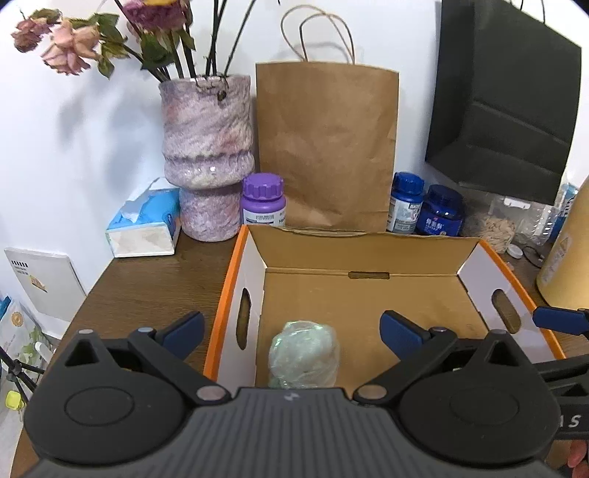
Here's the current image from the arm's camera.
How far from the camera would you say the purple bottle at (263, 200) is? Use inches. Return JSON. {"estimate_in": 13.6}
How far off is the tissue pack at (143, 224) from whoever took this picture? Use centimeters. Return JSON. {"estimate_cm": 33.3}
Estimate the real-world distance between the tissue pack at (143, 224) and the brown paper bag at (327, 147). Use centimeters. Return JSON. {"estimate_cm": 27.1}
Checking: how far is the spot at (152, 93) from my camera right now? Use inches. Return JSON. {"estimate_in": 14.5}
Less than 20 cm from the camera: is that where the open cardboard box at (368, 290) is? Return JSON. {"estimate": false}
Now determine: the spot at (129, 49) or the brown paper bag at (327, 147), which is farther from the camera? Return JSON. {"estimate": "brown paper bag at (327, 147)"}
